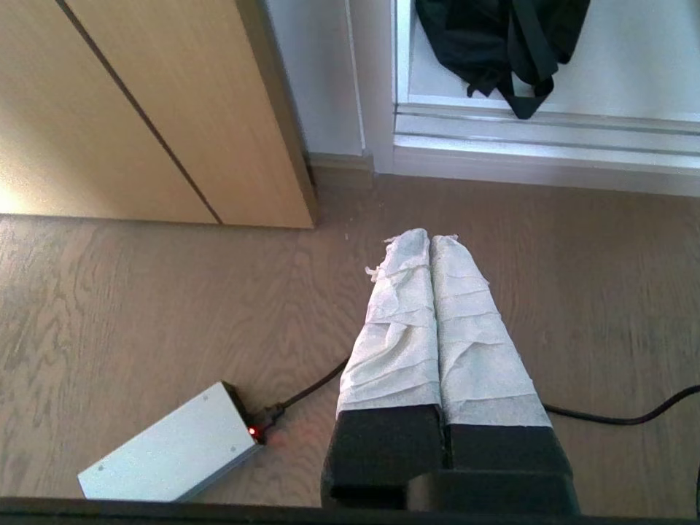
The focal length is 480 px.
At what distance from the camera does the surface at (509,284) appear, in cm? -> 73.0
Kindly provide the distance between the surface at (181,286) and the floor seen at (132,306). [cm] -> 8.3
distance from the surface at (671,150) to the surface at (261,425), in cm? -> 76.3
Depth of the floor seen at (132,306) from the viewer, in cm? -> 77.2
